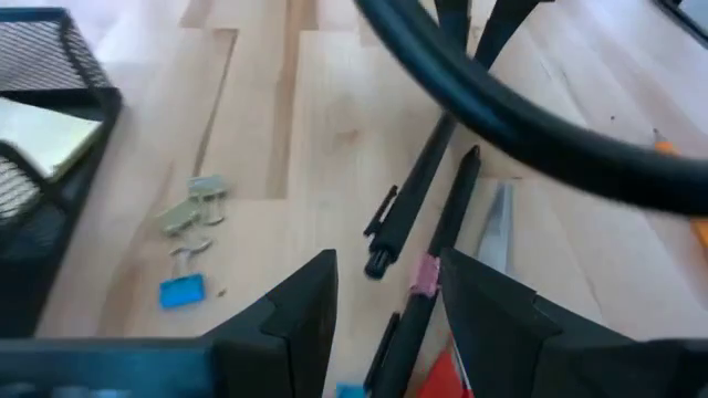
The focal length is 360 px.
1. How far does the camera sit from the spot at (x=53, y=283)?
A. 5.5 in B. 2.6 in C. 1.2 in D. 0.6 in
A
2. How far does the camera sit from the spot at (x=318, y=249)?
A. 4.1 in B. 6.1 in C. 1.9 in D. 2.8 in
B
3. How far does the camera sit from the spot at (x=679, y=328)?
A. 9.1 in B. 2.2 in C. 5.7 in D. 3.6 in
C
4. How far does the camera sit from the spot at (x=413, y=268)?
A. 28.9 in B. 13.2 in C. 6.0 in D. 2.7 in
C
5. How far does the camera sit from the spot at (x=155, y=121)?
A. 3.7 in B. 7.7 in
B
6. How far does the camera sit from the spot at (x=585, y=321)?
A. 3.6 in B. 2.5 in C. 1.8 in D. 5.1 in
B
